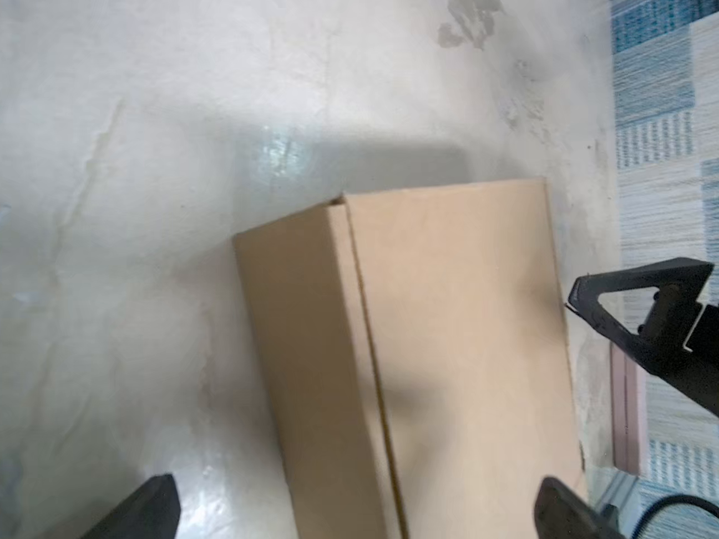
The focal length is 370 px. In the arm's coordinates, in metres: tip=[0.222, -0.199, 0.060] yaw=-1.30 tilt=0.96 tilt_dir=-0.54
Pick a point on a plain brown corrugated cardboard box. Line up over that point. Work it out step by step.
Plain brown corrugated cardboard box: at (402, 292)
Where the gripper would land: (261, 459)
Gap right in the image ≈ 0.009 m
Gap up in the image ≈ 0.050 m
Image right, in the arm's axes = (cos(yaw), sin(yaw)) = (cos(-1.30), sin(-1.30)) = (0.267, -0.964)
Image up, in the arm's axes = (-sin(yaw), cos(yaw)) = (0.964, 0.267)
Move = gap right · image right + gap up · image up = 0.009 · (0.267, -0.964) + 0.050 · (0.964, 0.267) = (0.051, 0.005) m
New position = tip + move = (0.222, -0.199) + (0.051, 0.005) = (0.273, -0.194) m
Length of the move = √(0.051² + 0.005²) = 0.051 m
Lined up before the move (within 0.02 m)? 0.051 ≥ 0.02, so no
